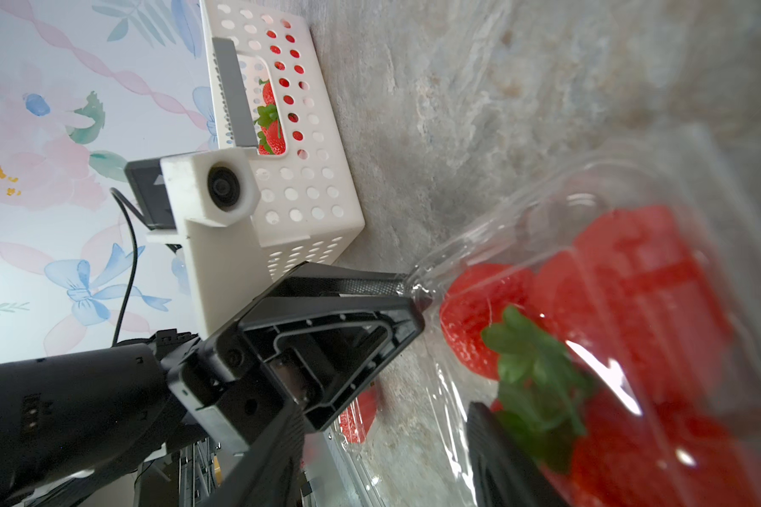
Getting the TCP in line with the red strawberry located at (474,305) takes 2.8 centimetres right and 3.0 centimetres up.
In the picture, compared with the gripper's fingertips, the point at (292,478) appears lower.
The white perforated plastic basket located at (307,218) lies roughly 14.2 centimetres from the fingertips.
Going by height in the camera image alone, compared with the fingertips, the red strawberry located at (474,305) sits higher.
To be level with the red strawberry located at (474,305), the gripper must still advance 1.8 centimetres.
